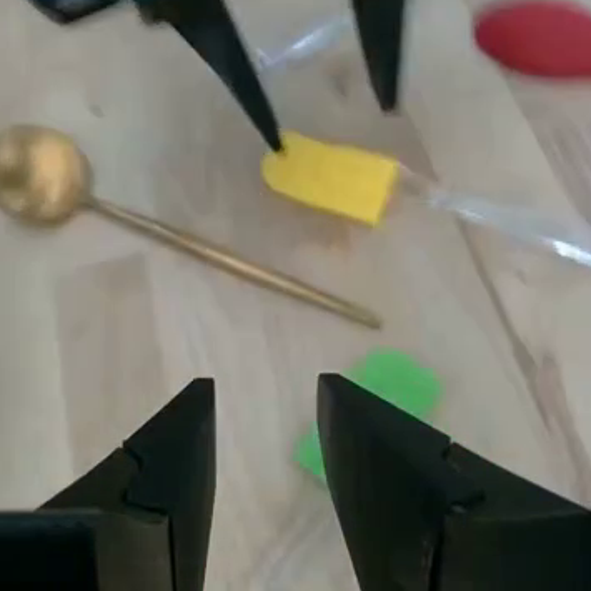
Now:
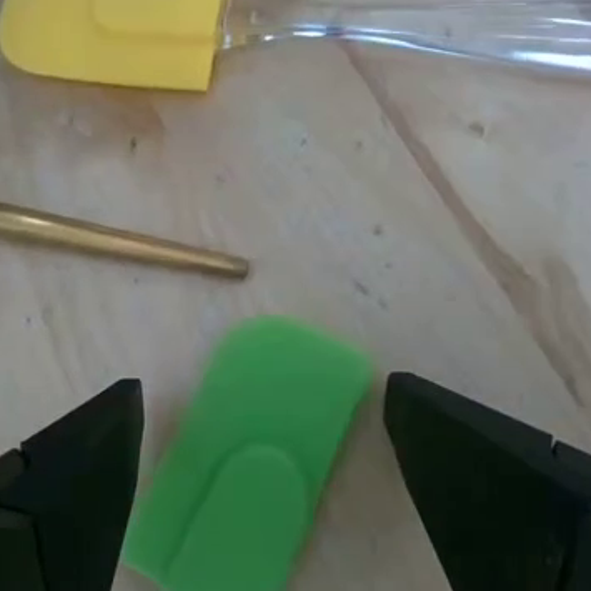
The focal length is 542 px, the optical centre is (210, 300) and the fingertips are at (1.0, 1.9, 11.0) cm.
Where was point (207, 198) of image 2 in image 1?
[366, 282]
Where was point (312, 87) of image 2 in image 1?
[432, 233]
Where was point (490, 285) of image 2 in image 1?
[511, 361]
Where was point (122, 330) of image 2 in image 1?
[307, 346]
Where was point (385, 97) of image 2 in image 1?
[473, 247]
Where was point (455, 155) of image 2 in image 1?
[506, 287]
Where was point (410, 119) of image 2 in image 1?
[485, 262]
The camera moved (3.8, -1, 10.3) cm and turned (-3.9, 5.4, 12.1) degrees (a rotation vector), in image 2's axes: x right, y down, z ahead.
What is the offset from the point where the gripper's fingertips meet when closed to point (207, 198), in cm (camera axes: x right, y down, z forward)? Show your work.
In image 1: (366, 282)
Lens distortion: small
Without the rotation = (366, 282) rotated by (3.9, -5.4, -12.1) degrees = (302, 219)
Disparity in x = 302 - 207 = 95 px
Pixels from centre = 302 - 210 = 92 px
Depth = (focal length * move right - pixels from centre * move ahead) / disparity = (542 * 3.8 - 92 * 10.3) / 95 = (2059.6 - 947.6) / 95 = 1112 / 95 = 11.7 cm
Right of the camera = (x - centre x) * depth / focal length = (207 - 210) * 11.7 / 542 = -0.1 cm
Down from the camera = (y - centre y) * depth / focal length = (198 - 300) * 11.7 / 542 = -2.2 cm
From the fingertips = (right, down, depth) - fingertips = (-0.1, -2.2, 11.7) - (1.0, 1.9, 11.0) = (-1.1, -4.1, 0.7) cm
If I closed now, would that point be between the fingertips? no
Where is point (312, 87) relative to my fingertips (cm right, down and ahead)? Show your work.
In image 1: (432, 233)
Lens distortion: small
Without the rotation = (432, 233) rotated by (3.9, -5.4, -12.1) degrees = (355, 159)
Disparity in y = 159 - 87 = 72 px
Pixels from centre = 159 - 300 = -141 px
Depth = (focal length * move down - pixels from centre * move ahead) / disparity = (542 * (-1) - (-141) * 10.3) / 72 = (-542 - (-1452.3)) / 72 = 910.3 / 72 = 12.6 cm
Right of the camera = (x - centre x) * depth / focal length = (312 - 210) * 12.6 / 542 = 2.4 cm
Down from the camera = (y - centre y) * depth / focal length = (87 - 300) * 12.6 / 542 = -5.0 cm
From the fingertips = (right, down, depth) - fingertips = (2.4, -5.0, 12.6) - (1.0, 1.9, 11.0) = (1.4, -6.9, 1.6) cm
If I closed now, would that point be between the fingertips? no
